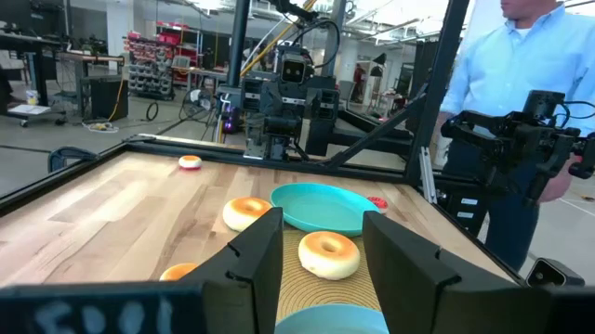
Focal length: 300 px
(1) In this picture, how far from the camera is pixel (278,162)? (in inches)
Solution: 24.6 inches.
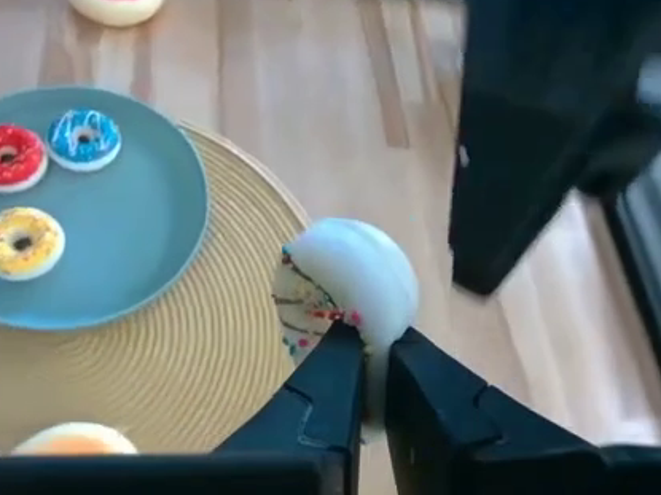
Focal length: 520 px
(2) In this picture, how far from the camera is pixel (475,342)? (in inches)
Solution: 15.8 inches.
